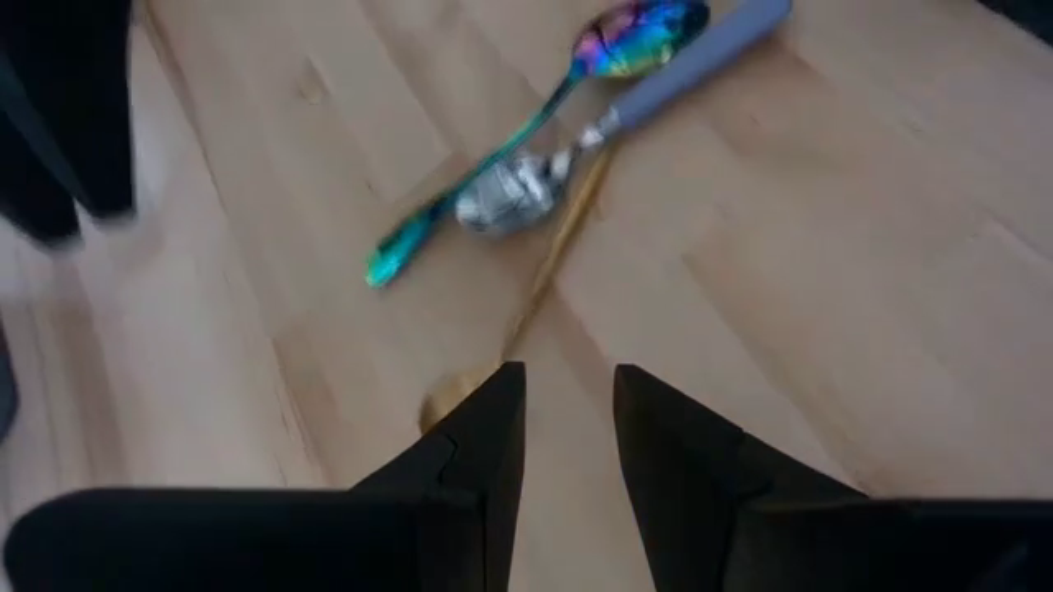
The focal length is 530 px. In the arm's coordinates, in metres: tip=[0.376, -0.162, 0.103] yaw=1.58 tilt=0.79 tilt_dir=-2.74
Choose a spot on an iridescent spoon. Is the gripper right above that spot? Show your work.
Iridescent spoon: pixel (634, 38)
Going straight down, the gripper lands at: (658, 444)
Offset right in the image ≈ 0.009 m, ignoring height (the point only appears left of the landing spot because of the viewpoint)
Offset up in the image ≈ 0.170 m
Image right, in the arm's axes = (cos(yaw), sin(yaw)) = (cos(1.58), sin(1.58)) = (-0.009, 1.000)
Image up, in the arm's axes = (-sin(yaw), cos(yaw)) = (-1.000, -0.009)
Move = offset right × image right + offset up × image up = 0.009 × (-0.009, 1.000) + 0.170 × (-1.000, -0.009) = (-0.170, 0.007) m
New position = tip + move = (0.376, -0.162) + (-0.170, 0.007) = (0.206, -0.155) m
Length of the move = √((-0.170)² + 0.007²) = 0.170 m
Lined up (within 0.02 m)? 0.170 ≥ 0.02, so no
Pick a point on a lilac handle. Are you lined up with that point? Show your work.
Lilac handle: pixel (660, 92)
Going straight down, the gripper lands at: (658, 444)
Offset right in the image ≈ 0.016 m
Offset up in the image ≈ 0.143 m
Image right, in the arm's axes = (cos(yaw), sin(yaw)) = (cos(1.58), sin(1.58)) = (-0.009, 1.000)
Image up, in the arm's axes = (-sin(yaw), cos(yaw)) = (-1.000, -0.009)
Move = offset right × image right + offset up × image up = 0.016 × (-0.009, 1.000) + 0.143 × (-1.000, -0.009) = (-0.143, 0.015) m
New position = tip + move = (0.376, -0.162) + (-0.143, 0.015) = (0.233, -0.147) m
Length of the move = √((-0.143)² + 0.015²) = 0.144 m
Lined up (within 0.02 m)? 0.144 ≥ 0.02, so no
